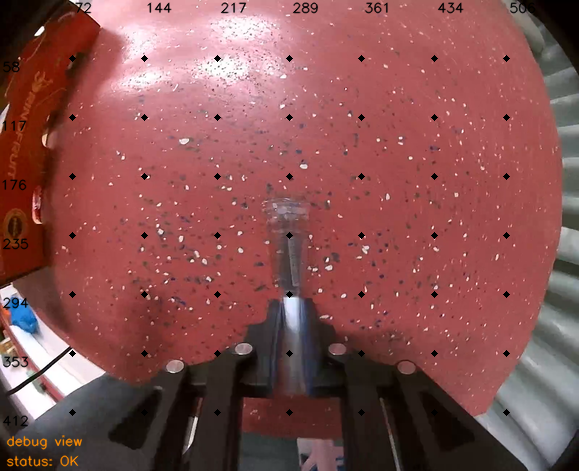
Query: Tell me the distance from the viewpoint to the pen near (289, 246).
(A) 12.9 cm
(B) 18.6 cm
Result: A
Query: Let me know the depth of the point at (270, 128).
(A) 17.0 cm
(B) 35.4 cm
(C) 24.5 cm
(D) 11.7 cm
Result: D
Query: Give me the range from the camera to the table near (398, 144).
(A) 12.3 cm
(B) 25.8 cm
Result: A
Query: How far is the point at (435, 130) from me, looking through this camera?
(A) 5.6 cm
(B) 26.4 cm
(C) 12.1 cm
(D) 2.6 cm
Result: C
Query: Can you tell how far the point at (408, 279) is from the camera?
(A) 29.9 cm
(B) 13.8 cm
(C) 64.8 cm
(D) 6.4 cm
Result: B
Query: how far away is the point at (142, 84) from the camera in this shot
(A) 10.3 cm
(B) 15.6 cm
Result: A
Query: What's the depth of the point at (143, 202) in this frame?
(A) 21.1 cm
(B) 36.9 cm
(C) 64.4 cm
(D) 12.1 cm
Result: D
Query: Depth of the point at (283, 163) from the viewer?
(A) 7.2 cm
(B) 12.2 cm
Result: B
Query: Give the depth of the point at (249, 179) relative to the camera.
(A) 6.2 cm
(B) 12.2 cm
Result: B
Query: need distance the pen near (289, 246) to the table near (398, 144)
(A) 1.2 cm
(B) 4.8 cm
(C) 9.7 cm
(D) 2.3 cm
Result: C
